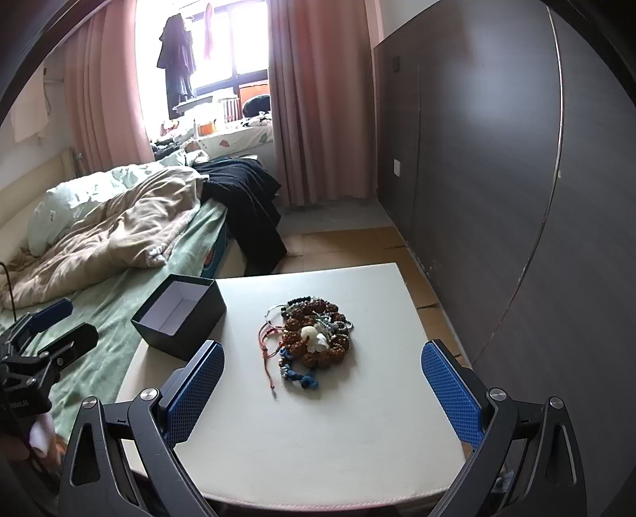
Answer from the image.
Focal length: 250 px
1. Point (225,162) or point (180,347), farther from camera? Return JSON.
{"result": "point (225,162)"}
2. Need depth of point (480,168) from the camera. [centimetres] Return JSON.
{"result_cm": 55.1}
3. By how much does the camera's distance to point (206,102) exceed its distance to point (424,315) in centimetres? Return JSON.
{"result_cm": 48.1}
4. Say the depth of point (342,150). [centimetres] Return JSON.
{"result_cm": 149.3}
